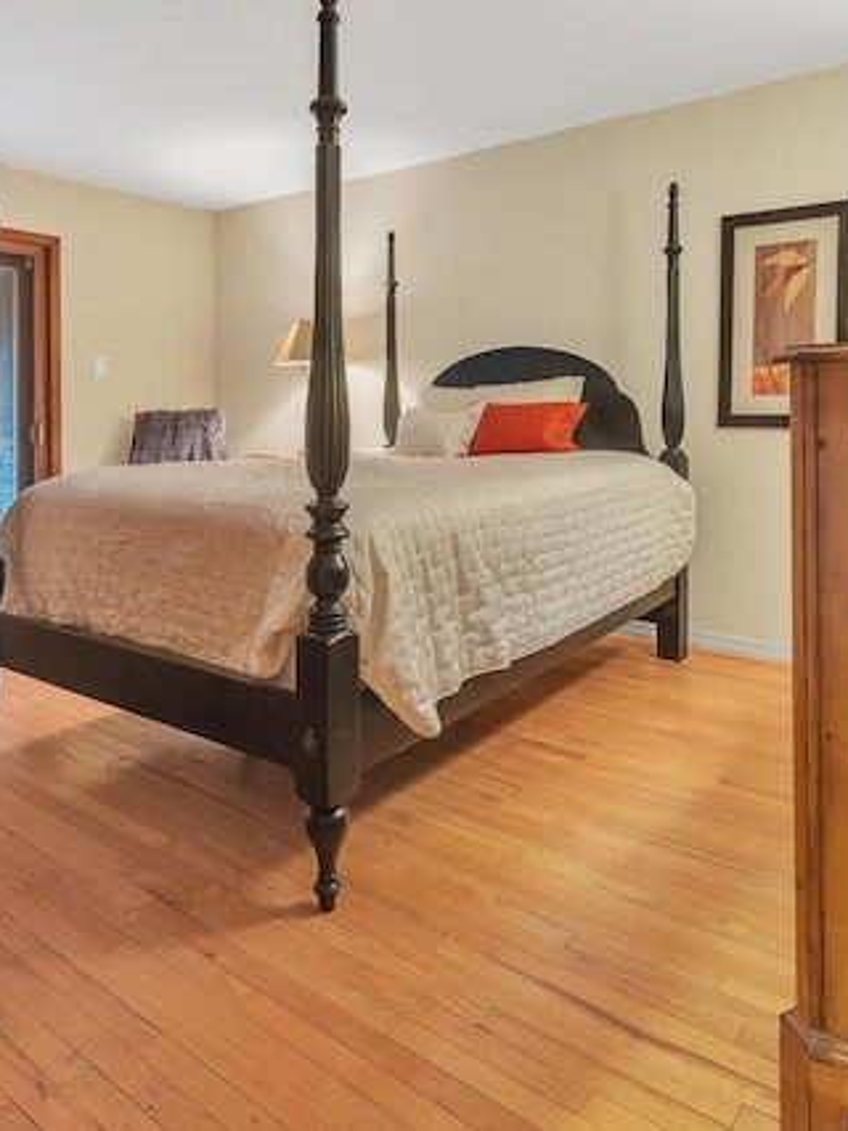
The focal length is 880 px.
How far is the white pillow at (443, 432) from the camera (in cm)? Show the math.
Edge pixels: (397, 429), (477, 429)
True size ~ 35.3 cm
Apparent size = 477 - 397 = 80 px
Distance = focal length * true size / apparent size = 880 * 35.3 / 80 = 388.3 cm
